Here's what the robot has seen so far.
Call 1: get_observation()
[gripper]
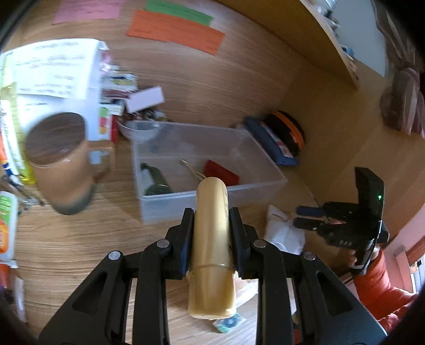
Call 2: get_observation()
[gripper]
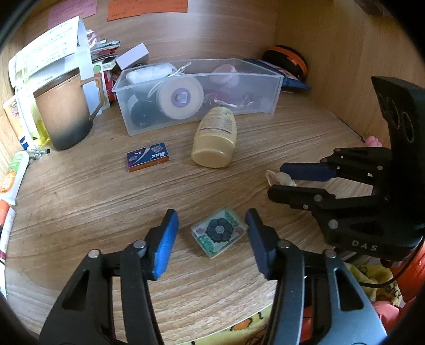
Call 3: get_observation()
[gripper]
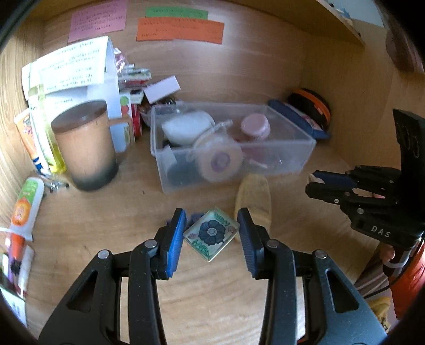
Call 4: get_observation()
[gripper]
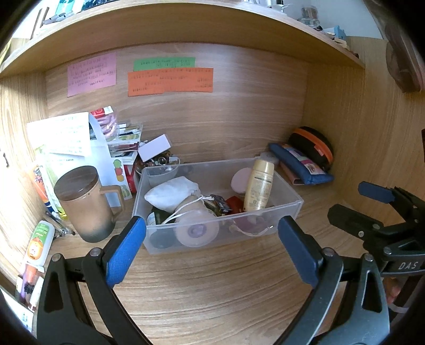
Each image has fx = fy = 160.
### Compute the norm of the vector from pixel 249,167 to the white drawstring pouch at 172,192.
Just about 19.1 centimeters.

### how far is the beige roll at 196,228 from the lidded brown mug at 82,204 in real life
About 17.5 centimeters apart.

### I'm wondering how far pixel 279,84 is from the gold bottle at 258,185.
Around 32.7 centimeters.

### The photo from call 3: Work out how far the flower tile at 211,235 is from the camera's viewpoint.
The depth is 10.8 centimeters.

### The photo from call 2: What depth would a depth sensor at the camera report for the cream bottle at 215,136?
Close to 16.8 centimeters.

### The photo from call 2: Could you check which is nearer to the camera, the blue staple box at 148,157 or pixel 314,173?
Pixel 314,173 is in front.

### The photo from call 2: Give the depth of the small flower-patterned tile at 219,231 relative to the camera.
Roughly 10.9 centimeters.

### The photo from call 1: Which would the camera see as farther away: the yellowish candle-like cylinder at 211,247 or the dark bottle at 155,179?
That would be the dark bottle.

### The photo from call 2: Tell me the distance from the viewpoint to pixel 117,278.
It's about 8.7 centimeters away.

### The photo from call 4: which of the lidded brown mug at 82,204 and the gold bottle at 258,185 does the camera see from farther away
Looks like the gold bottle.

